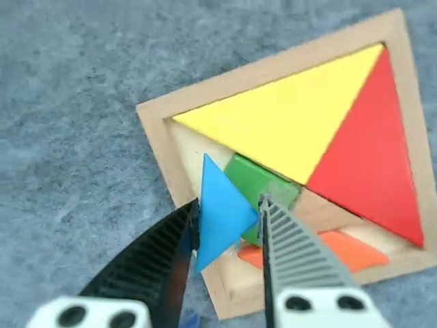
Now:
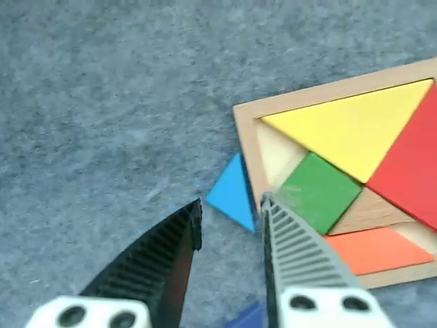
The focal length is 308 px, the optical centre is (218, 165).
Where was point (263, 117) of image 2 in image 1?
[174, 117]
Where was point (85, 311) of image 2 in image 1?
on the gripper
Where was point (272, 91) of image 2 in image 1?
[185, 79]
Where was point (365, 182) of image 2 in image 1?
[305, 184]
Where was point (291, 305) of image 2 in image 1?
on the gripper
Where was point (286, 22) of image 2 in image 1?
out of view
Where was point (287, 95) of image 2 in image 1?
[202, 84]
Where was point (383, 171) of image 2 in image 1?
[326, 167]
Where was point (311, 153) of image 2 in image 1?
[237, 155]
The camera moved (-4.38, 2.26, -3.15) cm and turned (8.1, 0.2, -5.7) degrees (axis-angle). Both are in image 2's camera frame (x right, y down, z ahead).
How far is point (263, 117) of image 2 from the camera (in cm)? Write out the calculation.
Match in image 1: (174, 117)
Lens distortion: small
Without the rotation = (174, 117) rotated by (-8.1, -0.2, 5.7) degrees = (176, 157)
Parallax in x = 176 − 263 = -87 px
Pixels from centre = 176 − 218 = -42 px
Depth = (focal length × move right − pixels from centre × move ahead) / parallax = (308 × (-4.38) − (-42) × (-3.15)) / (-87) = (-1349.04 − 132.3) / (-87) = -1481.34 / (-87) = 17.0 cm
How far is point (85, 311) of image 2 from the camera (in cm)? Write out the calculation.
Match in image 1: it moves with the camera, so can't triangulate
Estimated depth ≈ 7.2 cm
